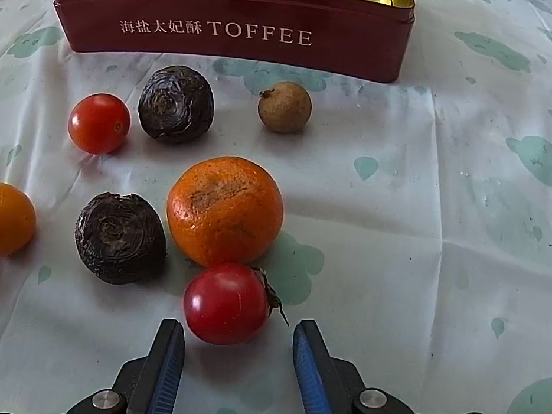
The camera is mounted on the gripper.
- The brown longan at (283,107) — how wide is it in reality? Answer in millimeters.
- 25 mm
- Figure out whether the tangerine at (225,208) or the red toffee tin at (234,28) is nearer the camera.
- the tangerine
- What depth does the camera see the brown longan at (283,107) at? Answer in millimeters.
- 157 mm
